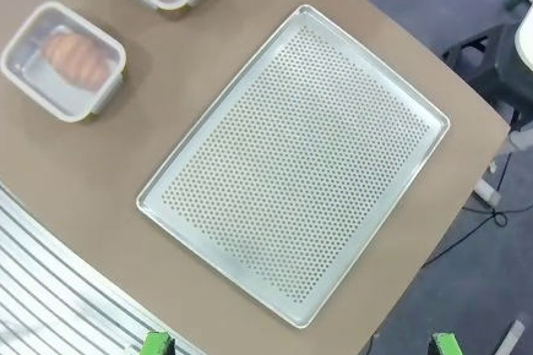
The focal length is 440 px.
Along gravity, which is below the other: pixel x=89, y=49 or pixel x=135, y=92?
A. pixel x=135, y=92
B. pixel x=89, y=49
A
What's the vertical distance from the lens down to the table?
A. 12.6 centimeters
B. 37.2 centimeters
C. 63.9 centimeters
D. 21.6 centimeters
C
